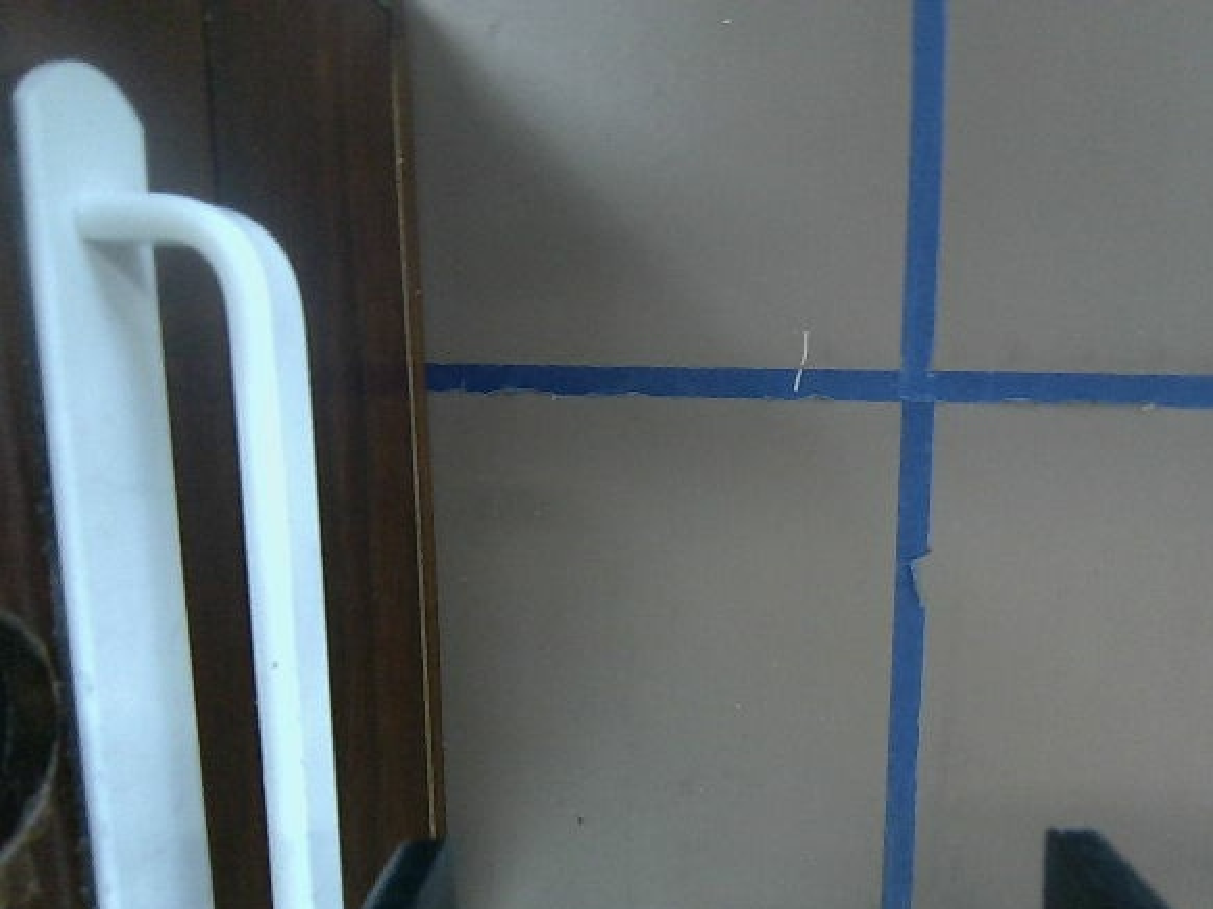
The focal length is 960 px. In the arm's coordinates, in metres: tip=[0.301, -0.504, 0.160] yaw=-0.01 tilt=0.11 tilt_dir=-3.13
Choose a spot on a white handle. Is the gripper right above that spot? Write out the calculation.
White handle: at (94, 219)
Where the gripper would land: (764, 630)
Gap right in the picture ≈ -0.106 m
Gap up in the picture ≈ 0.107 m
Picture right, in the arm's axes = (cos(yaw), sin(yaw)) = (cos(-0.01), sin(-0.01)) = (1.000, -0.010)
Picture up, in the arm's axes = (-sin(yaw), cos(yaw)) = (0.010, 1.000)
Move = gap right × picture right + gap up × picture up = -0.106 × (1.000, -0.010) + 0.107 × (0.010, 1.000) = (-0.105, 0.108) m
New position = tip + move = (0.301, -0.504) + (-0.105, 0.108) = (0.196, -0.396) m
Length of the move = √((-0.105)² + 0.108²) = 0.151 m
Lined up (within 0.02 m)? 0.151 ≥ 0.02, so no
